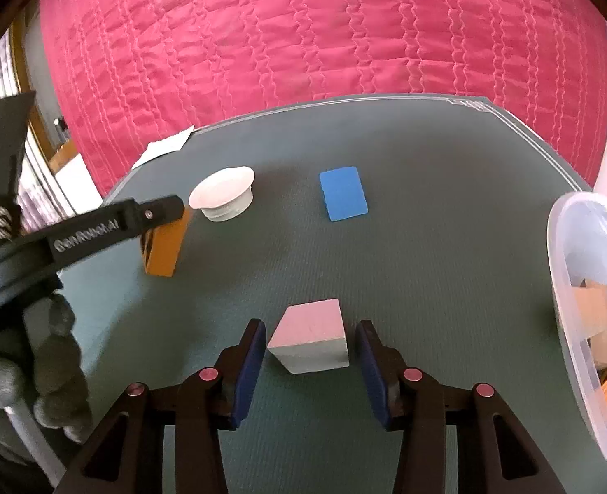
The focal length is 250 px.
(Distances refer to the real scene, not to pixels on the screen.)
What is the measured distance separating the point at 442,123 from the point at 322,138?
0.174 meters

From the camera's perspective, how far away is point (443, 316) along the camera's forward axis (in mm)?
121

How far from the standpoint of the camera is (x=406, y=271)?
14.7 centimetres

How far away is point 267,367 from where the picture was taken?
0.124 meters

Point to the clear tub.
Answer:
[576,310]

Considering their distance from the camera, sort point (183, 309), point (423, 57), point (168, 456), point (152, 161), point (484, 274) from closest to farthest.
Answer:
point (168, 456) < point (484, 274) < point (183, 309) < point (423, 57) < point (152, 161)

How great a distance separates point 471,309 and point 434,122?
0.938 feet

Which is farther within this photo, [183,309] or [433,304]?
[183,309]

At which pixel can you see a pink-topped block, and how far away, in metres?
(311, 339), 0.104 metres

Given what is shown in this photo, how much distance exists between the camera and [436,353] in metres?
0.108

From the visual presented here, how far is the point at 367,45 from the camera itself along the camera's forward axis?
35.9 centimetres

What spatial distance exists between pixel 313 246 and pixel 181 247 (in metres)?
0.123

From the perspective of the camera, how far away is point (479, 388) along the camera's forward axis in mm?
59

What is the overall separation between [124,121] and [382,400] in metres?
0.794

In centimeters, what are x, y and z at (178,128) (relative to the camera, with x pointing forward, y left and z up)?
(52.5, 30.8, 29.6)

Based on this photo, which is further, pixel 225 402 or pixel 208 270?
pixel 208 270

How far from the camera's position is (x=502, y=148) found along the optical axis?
0.225 meters

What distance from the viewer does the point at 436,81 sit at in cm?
37.8

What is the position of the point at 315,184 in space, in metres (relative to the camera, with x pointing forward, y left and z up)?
(0.233, -0.011, 0.059)
